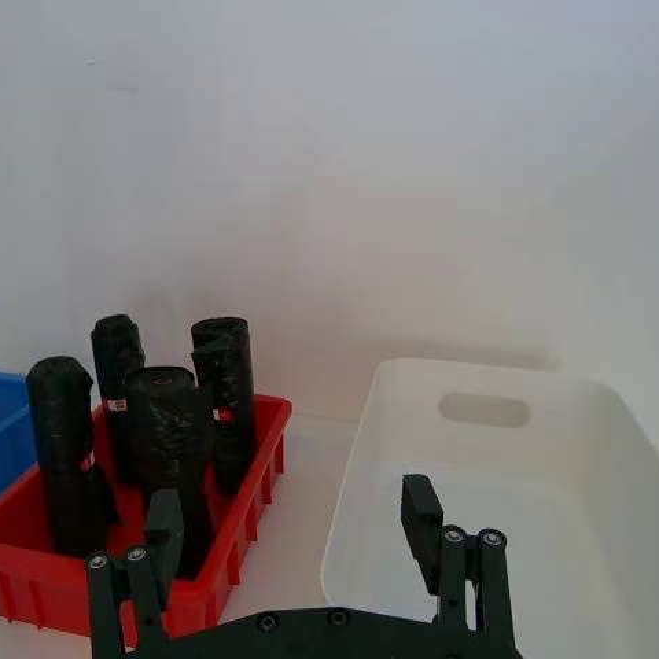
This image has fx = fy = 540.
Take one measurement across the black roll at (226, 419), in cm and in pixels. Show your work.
Actual size ≈ 15.7 cm
Endpoints: (218, 319), (232, 494)
Size in the image = √((232 - 218)² + (494 - 319)²) = 176 px
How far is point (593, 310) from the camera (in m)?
0.495
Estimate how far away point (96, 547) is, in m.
0.414
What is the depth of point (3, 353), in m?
0.727
